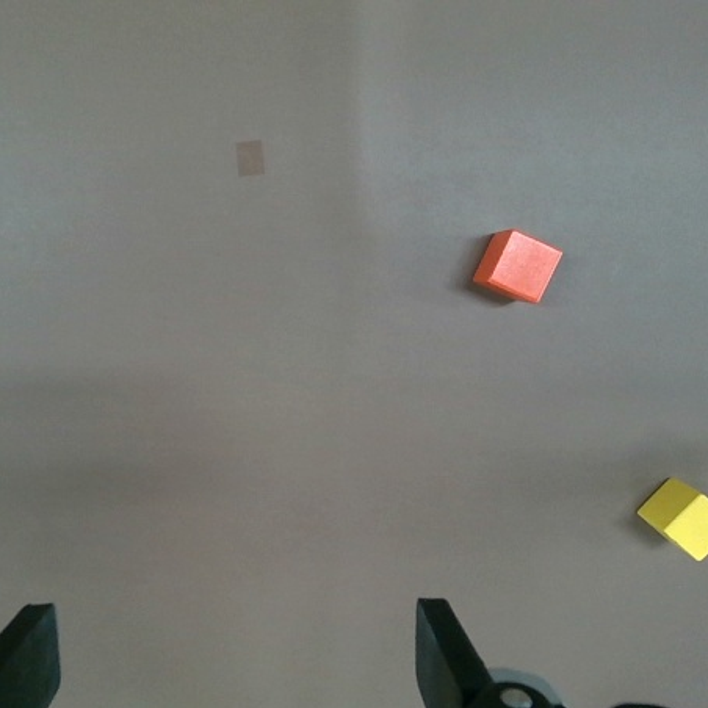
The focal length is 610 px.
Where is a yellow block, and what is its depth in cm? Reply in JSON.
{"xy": [679, 512], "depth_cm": 56.5}
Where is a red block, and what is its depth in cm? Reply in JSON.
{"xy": [519, 262], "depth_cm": 52.0}
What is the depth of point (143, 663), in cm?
64.2
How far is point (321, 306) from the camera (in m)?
0.573
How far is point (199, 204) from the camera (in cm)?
55.7
